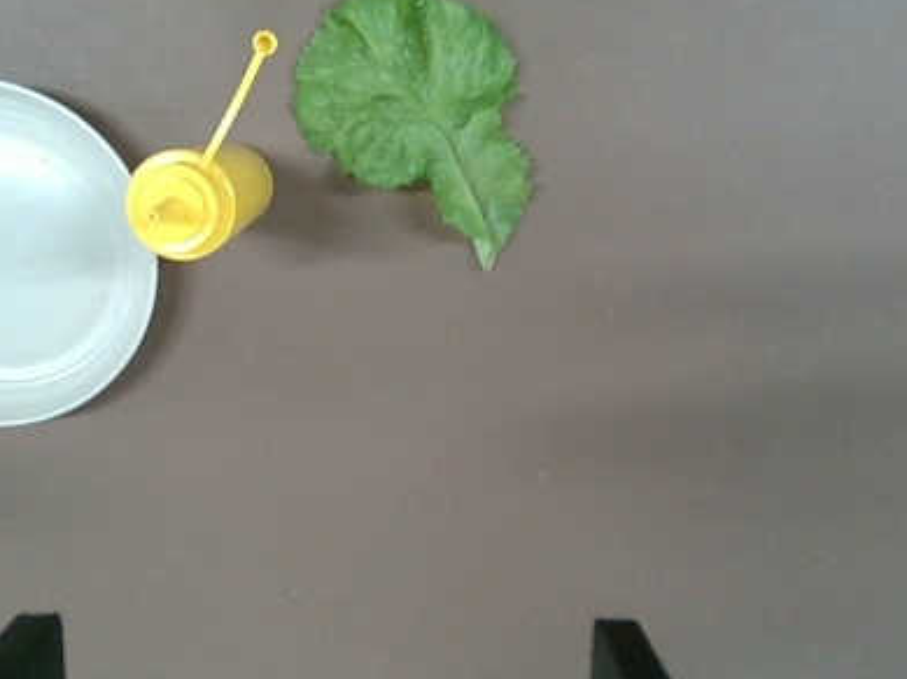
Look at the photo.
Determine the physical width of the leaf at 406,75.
14.2 centimetres
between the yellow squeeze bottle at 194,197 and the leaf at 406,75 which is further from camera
the leaf
